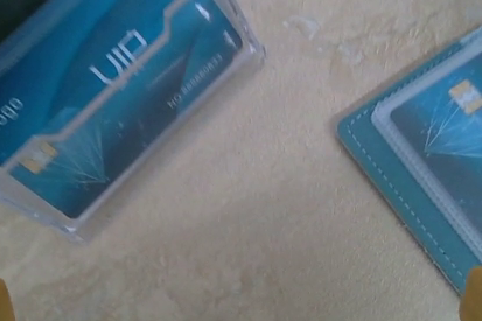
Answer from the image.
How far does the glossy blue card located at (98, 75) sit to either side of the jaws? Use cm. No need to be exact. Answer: 5 cm left
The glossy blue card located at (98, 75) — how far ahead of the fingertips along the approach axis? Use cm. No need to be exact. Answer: 8 cm
